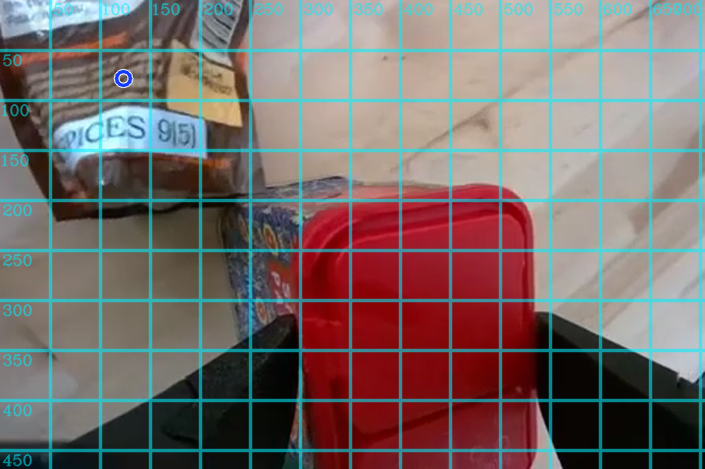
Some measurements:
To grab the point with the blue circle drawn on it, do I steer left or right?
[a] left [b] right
a
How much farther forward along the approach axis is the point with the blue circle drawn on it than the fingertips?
15 millimeters.
